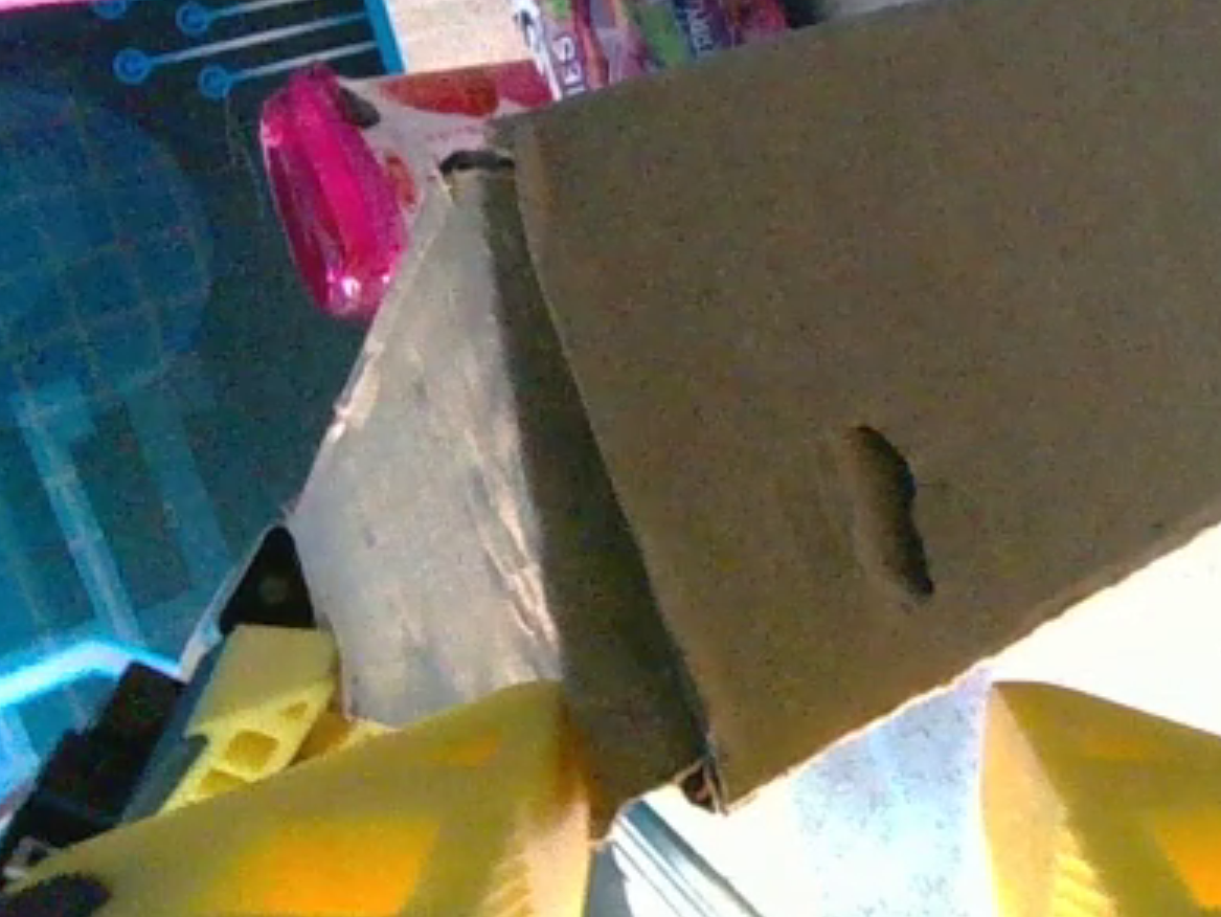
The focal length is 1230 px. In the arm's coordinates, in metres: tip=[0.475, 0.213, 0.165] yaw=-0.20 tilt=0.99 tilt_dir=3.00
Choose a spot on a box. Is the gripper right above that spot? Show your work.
Box: at (949, 299)
Spot straight below the gripper: (788, 745)
Offset right in the image: about -0.009 m, ignoring height (the point only appears right of the landing spot because of the viewpoint)
Offset up in the image: about 0.028 m
Image right, in the arm's axes = (cos(yaw), sin(yaw)) = (cos(-0.20), sin(-0.20)) = (0.980, -0.199)
Image up, in the arm's axes = (-sin(yaw), cos(yaw)) = (0.199, 0.980)
Move = offset right * image right + offset up * image up = -0.009 * (0.980, -0.199) + 0.028 * (0.199, 0.980) = (-0.003, 0.029) m
New position = tip + move = (0.475, 0.213) + (-0.003, 0.029) = (0.472, 0.242) m
Length of the move = sqrt((-0.003)^2 + 0.029^2) = 0.029 m
Lined up (within 0.02 m)? 0.029 >= 0.02, so no
